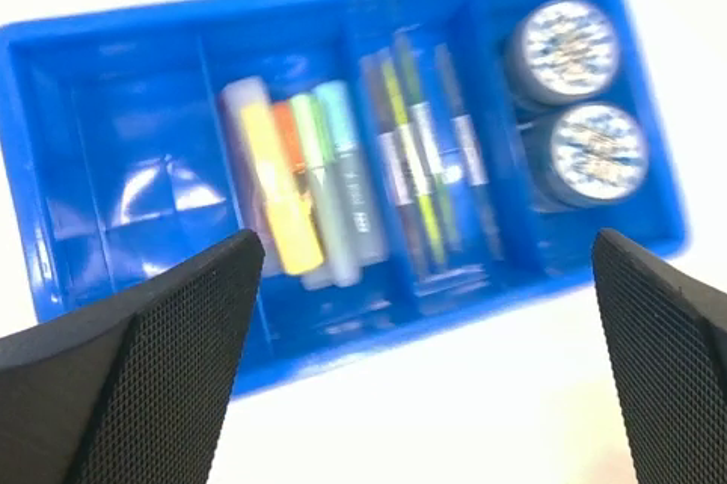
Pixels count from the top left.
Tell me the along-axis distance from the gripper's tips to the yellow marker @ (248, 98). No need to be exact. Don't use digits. One hundred eighty-six millimetres
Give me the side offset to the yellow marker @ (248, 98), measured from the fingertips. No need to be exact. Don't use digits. Left by one hundred thirteen millimetres
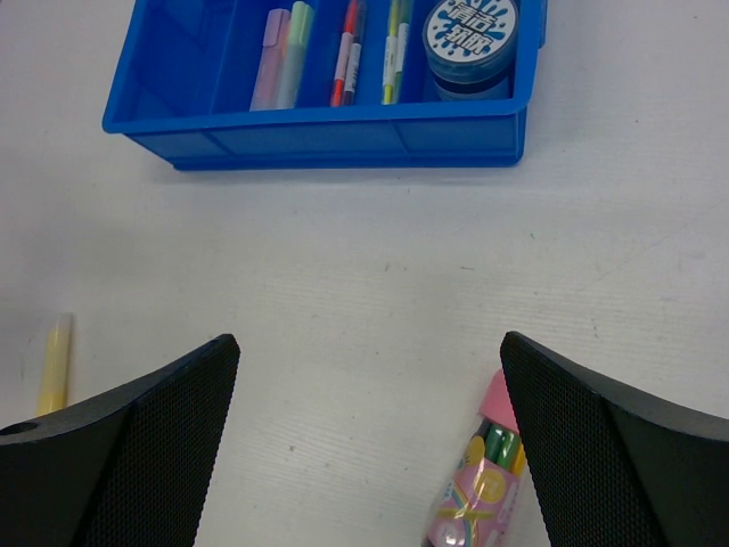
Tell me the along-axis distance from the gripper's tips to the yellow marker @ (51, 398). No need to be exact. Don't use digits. One hundred millimetres
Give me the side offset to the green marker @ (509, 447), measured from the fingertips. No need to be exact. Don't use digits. Right by eighty-two millimetres
